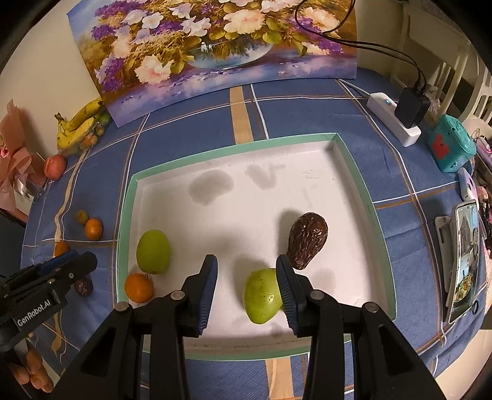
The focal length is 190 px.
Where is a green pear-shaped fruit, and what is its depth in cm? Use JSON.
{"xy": [261, 295], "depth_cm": 14.5}
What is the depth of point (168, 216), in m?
0.232
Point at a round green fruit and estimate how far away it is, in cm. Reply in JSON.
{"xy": [153, 251], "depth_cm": 17.9}
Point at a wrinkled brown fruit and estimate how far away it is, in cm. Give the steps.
Pixel: (307, 242)
Opposite edges: (291, 227), (319, 252)
Span in the image = √((319 − 291)² + (252 − 227)²) = 38 px
True span ≈ 3.6 cm
Distance = focal length × true span / span in the image = 190 × 3.6 / 38 = 18.0 cm
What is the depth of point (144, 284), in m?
0.179
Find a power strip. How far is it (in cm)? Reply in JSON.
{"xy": [394, 123], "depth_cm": 22.3}
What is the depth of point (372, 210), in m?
0.169
